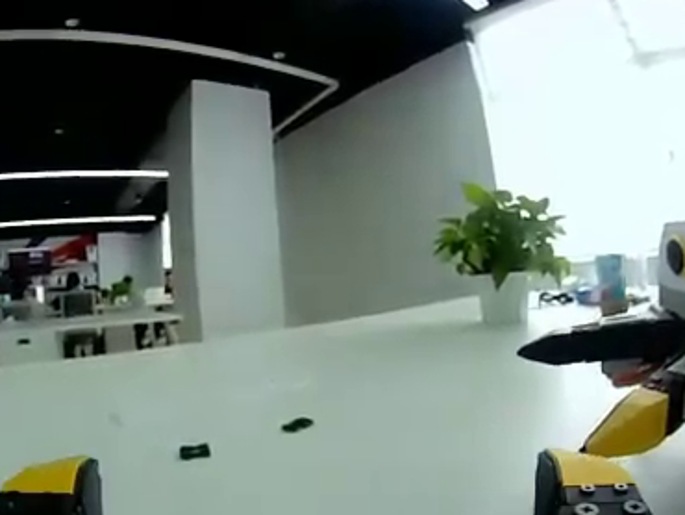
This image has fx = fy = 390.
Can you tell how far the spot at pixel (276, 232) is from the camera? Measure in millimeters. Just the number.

2987

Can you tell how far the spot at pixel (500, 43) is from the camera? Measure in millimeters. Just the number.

2315

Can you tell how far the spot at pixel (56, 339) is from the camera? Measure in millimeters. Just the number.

1743

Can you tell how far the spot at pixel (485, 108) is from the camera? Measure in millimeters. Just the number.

2421

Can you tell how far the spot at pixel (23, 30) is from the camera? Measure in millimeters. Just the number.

1576

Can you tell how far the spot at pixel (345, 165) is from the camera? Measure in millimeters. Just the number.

3383

